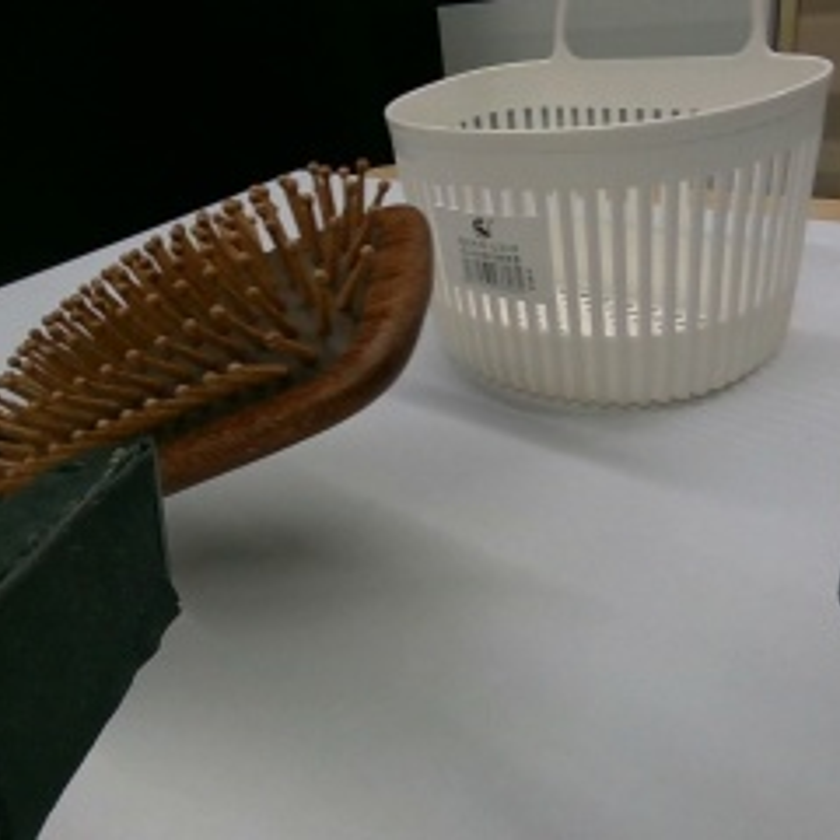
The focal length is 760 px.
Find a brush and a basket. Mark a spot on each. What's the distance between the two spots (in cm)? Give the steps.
Brush: pixel (236, 334), depth ≈ 17.5 cm
Basket: pixel (607, 173), depth ≈ 22.4 cm
Gap in the image plane ≈ 11.0 cm
Depth gap = 22.4 - 17.5 = 4.9 cm
Distance = √(gap in the image plane² + depth gap²) = √(11.0² + 4.9²) = 12.0 cm
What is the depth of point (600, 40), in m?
1.45
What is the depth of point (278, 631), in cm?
20.8
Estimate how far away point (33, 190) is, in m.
1.26
